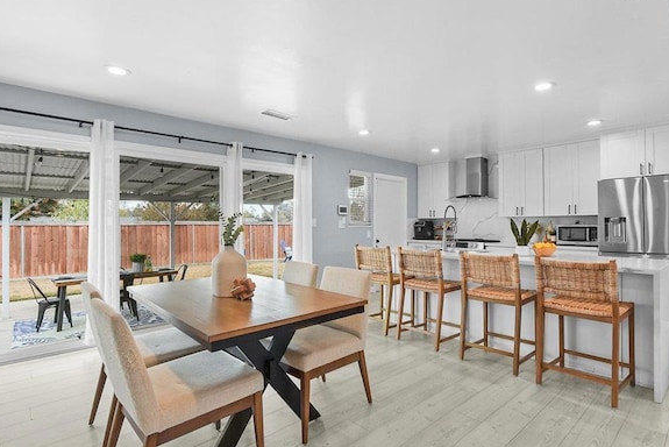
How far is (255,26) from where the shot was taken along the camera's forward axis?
90.9 inches

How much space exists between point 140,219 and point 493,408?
4.15 meters

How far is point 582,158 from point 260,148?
447 cm

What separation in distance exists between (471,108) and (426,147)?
6.16 ft

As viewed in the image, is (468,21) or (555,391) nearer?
(468,21)

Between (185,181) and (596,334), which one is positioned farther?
(185,181)

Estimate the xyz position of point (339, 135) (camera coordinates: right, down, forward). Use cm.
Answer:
(6, -121, 515)

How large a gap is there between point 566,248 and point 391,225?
281cm

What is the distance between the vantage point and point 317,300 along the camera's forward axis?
217 centimetres

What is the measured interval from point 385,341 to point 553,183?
3634mm

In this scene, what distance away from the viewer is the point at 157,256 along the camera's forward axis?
4.96 meters

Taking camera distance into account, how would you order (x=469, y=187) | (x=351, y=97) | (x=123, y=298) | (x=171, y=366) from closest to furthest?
(x=171, y=366) → (x=351, y=97) → (x=123, y=298) → (x=469, y=187)

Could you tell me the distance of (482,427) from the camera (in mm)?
2225

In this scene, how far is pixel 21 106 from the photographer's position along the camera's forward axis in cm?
338

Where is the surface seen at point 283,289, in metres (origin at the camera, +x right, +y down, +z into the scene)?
(-0.35, 0.44, 2.55)

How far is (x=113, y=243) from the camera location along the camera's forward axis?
379 cm

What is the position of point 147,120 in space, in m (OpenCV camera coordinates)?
(-2.02, -1.11, 4.09)

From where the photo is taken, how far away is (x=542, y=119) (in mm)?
4227

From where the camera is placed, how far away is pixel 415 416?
2362 mm

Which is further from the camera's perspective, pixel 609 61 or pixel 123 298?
pixel 123 298

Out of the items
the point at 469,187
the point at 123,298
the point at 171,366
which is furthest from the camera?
the point at 469,187

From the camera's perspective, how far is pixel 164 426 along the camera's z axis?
4.98 ft

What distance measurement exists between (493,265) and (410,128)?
7.72ft
